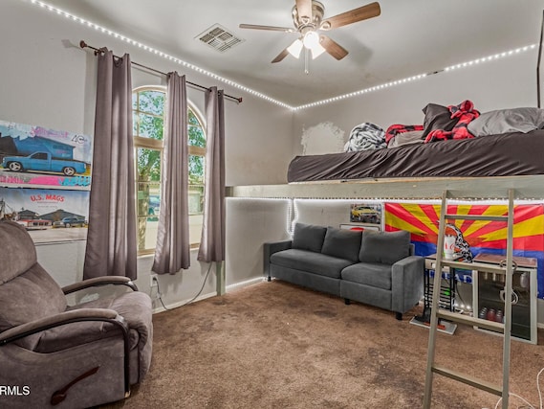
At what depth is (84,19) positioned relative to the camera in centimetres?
259

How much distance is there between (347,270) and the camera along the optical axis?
3.49 meters

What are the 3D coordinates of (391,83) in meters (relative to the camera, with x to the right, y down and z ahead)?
(1.61, -1.63, 3.97)

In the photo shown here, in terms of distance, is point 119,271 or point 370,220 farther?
point 370,220

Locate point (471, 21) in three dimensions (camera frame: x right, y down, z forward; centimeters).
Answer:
(175, -160, 258)

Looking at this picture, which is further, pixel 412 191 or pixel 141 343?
pixel 412 191

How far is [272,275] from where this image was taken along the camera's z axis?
428 centimetres

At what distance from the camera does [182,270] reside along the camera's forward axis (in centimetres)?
342

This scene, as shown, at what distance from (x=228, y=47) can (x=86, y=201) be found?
2065 mm

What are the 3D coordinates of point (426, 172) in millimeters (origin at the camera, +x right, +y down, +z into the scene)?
(1230, -250, 2335)

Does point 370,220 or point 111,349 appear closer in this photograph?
point 111,349

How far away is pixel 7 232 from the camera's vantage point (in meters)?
1.91

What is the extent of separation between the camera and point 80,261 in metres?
2.63

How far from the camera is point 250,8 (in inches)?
94.7

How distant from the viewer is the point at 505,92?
3188 millimetres

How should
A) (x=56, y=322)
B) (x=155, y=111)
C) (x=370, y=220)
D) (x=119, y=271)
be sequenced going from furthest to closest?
(x=370, y=220) > (x=155, y=111) > (x=119, y=271) > (x=56, y=322)

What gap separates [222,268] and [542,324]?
136 inches

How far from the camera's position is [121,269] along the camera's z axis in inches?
107

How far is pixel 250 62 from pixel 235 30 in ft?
2.12

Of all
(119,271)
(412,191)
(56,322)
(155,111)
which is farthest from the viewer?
(155,111)

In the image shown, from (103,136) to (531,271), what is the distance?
4.05 m

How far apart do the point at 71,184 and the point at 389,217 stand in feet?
12.1

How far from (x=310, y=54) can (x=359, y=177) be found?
1.52m
